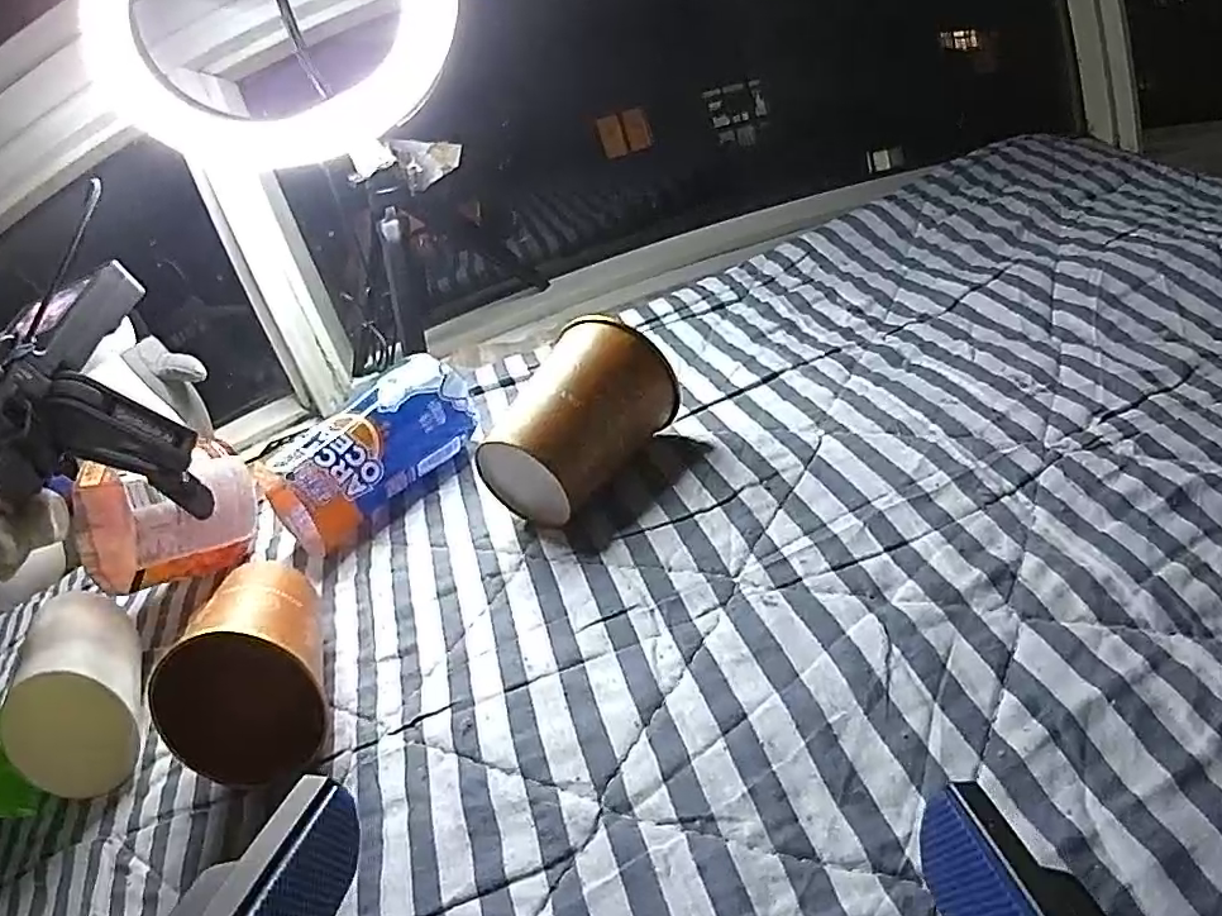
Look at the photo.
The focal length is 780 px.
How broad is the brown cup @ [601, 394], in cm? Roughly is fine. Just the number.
6

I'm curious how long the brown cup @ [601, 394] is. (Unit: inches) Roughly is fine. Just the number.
4

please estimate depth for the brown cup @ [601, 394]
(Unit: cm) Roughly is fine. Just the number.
35

